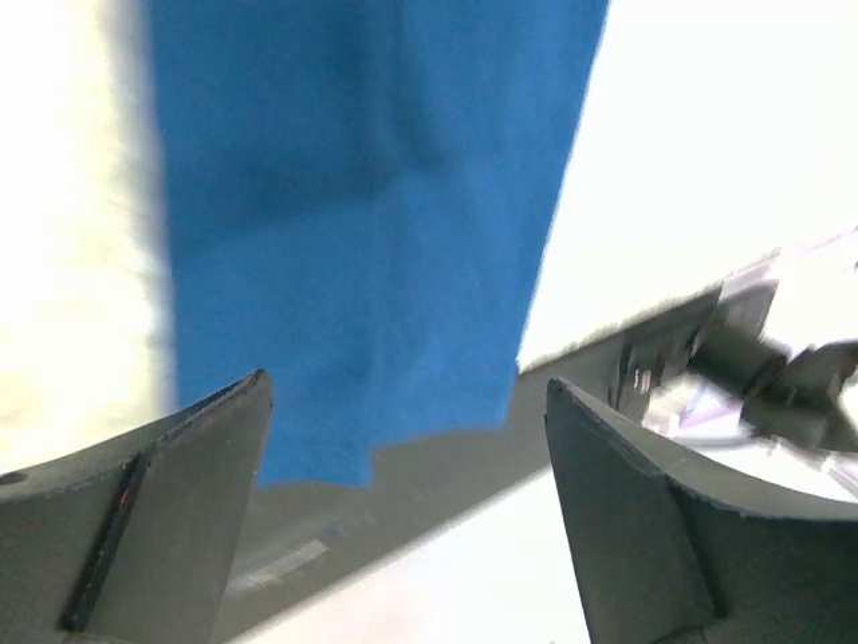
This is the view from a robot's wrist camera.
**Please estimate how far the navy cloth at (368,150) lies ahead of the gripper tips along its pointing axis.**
approximately 117 millimetres

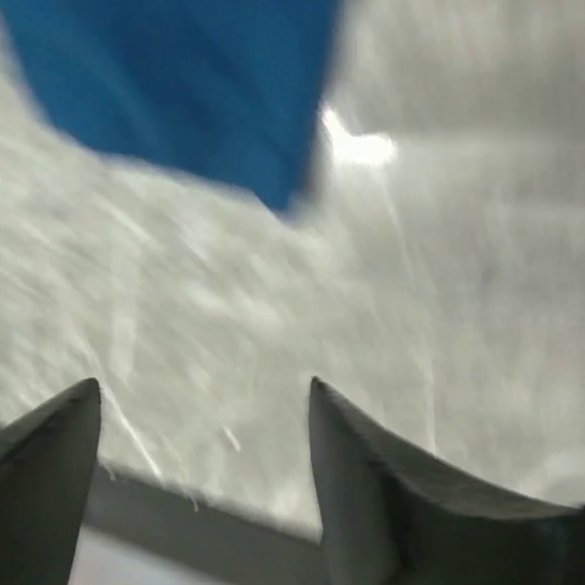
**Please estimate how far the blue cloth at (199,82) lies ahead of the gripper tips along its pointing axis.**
approximately 119 millimetres

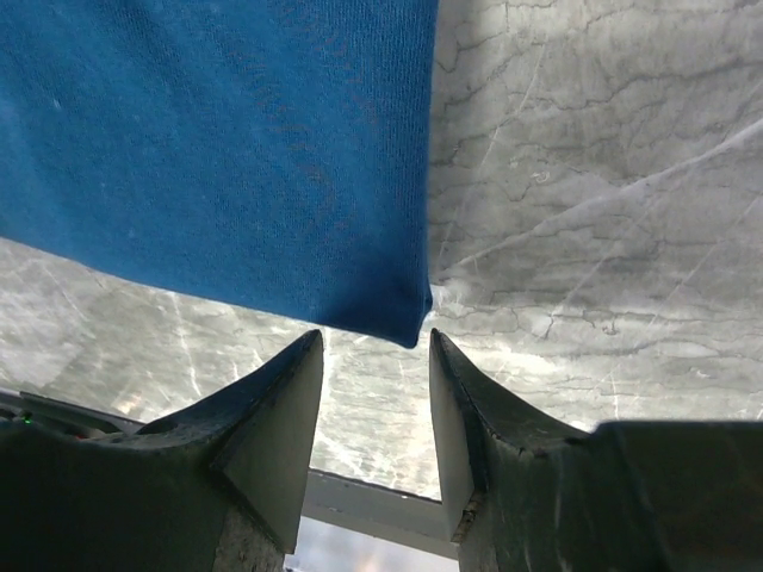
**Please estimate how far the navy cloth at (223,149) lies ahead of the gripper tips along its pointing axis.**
approximately 24 millimetres

